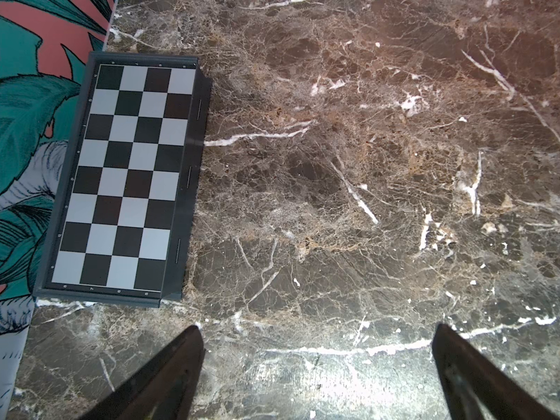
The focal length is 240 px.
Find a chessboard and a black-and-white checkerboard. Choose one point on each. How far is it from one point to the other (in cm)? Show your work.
Chessboard: at (121, 221), depth ≈ 23.6 cm
Black-and-white checkerboard: at (114, 241), depth ≈ 23.3 cm
Gap in the image plane ≈ 1.9 cm
Depth gap = 23.6 − 23.3 = 0.3 cm
Distance = √(gap in the image plane² + depth gap²) = √(1.9² + 0.3²) = 1.9 cm
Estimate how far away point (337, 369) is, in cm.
24.4
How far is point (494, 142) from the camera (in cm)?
27.6
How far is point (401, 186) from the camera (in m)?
0.271
